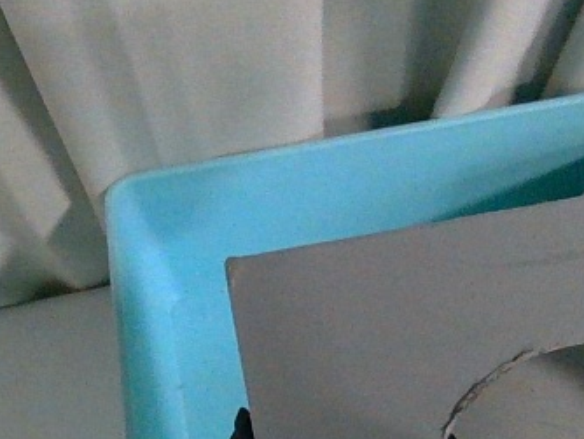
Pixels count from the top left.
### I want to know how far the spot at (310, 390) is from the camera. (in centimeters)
8.9 centimeters

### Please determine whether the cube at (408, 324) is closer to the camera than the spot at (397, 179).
yes

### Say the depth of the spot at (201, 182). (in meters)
0.317 meters

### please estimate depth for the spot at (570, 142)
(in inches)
14.0 inches

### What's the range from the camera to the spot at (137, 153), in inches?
11.5 inches

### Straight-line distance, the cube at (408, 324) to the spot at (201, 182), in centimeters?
23.4 centimeters

